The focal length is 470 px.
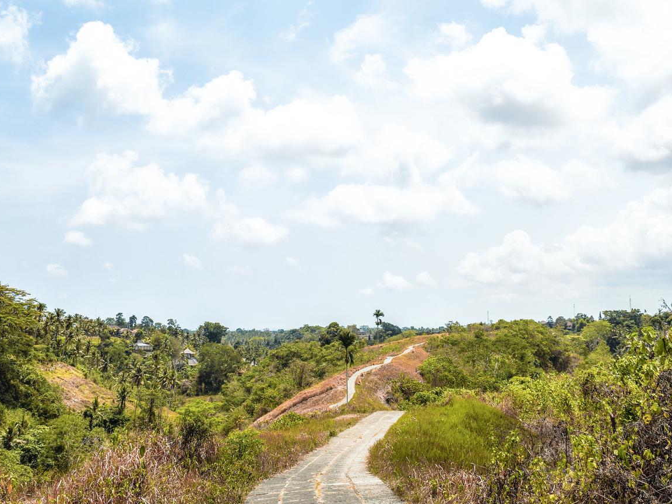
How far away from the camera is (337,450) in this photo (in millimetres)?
19341

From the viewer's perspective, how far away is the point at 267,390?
61393 mm

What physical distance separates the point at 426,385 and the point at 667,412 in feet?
147

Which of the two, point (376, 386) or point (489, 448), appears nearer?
point (489, 448)

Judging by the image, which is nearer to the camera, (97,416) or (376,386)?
(376,386)

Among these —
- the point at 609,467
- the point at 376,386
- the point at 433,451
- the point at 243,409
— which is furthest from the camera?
the point at 243,409

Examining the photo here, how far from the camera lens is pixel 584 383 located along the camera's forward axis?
455 inches

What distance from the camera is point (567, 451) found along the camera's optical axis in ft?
32.7

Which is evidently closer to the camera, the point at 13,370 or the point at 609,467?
the point at 609,467

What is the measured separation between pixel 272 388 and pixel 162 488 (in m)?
55.4

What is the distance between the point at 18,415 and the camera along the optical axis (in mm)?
67535

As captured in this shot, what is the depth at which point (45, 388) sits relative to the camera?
7867 centimetres

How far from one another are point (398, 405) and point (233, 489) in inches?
1420

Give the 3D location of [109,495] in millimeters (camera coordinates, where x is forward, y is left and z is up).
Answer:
(8253, 3922, -4244)

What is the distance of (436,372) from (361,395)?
14920 millimetres

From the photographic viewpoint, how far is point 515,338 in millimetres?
69142

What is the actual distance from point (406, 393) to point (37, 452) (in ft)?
132

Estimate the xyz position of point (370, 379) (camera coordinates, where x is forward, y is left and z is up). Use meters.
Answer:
(49.70, -3.71, -13.51)

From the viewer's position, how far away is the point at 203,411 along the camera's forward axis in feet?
65.4

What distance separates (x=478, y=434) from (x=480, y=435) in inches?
10.7

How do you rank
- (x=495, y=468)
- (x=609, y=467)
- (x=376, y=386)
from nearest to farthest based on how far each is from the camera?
(x=609, y=467), (x=495, y=468), (x=376, y=386)

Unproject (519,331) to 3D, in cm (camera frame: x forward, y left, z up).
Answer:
(7619, -3007, -1313)

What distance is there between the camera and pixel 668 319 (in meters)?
6.44
